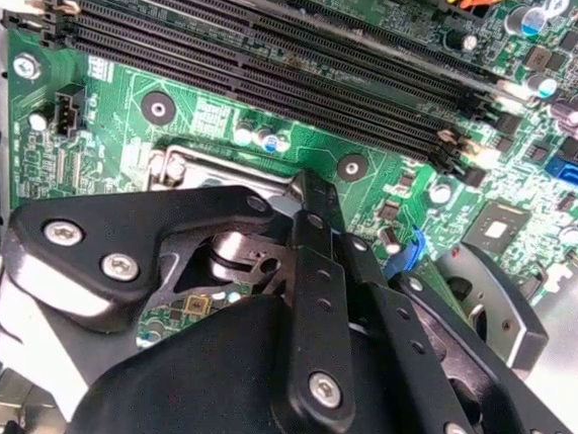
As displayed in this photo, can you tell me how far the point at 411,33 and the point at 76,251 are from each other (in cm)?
12.0

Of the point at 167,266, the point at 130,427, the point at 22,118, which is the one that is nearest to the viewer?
the point at 130,427

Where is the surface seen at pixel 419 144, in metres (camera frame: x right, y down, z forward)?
(0.048, -0.027, 0.148)

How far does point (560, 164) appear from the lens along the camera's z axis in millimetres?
154

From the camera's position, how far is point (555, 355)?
21.6 centimetres

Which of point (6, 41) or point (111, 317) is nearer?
point (111, 317)

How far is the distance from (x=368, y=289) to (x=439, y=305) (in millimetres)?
30

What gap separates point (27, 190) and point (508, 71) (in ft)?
0.605

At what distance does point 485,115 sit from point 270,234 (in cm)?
8.3

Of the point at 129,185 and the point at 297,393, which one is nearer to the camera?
the point at 297,393

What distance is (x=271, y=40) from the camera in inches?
4.99

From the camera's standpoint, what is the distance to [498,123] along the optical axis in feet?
0.430

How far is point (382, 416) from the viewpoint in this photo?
0.073 meters

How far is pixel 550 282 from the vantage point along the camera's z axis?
0.188 metres

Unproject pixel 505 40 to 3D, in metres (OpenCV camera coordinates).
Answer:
(0.073, -0.059, 0.136)

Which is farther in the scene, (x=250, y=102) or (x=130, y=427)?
(x=250, y=102)

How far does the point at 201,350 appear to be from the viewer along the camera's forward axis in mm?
69

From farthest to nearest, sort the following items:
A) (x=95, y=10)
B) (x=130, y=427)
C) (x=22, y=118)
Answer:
(x=22, y=118), (x=95, y=10), (x=130, y=427)

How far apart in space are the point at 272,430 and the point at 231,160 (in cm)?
10.8

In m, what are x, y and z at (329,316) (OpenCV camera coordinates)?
(0.008, 0.020, 0.082)

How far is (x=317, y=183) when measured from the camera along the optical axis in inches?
5.83

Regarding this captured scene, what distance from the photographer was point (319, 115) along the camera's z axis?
0.141 meters
